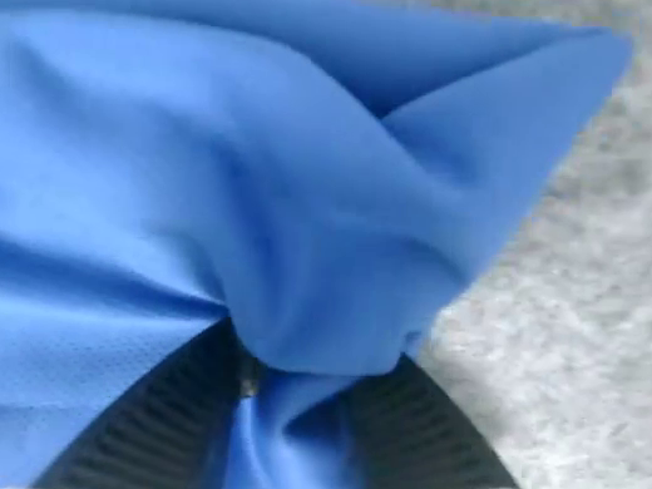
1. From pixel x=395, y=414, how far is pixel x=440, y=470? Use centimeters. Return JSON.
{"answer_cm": 1.4}
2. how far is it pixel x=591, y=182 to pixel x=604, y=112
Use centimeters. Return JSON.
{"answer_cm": 1.3}
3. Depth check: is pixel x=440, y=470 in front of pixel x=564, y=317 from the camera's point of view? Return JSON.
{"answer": true}
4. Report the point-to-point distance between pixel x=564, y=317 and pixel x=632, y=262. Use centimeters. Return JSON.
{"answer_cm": 1.7}
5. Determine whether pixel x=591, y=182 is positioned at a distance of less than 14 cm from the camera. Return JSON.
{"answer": true}
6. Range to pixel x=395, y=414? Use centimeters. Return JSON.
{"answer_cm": 9.9}
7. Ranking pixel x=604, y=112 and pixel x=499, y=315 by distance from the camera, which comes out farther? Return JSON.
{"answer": "pixel x=499, y=315"}
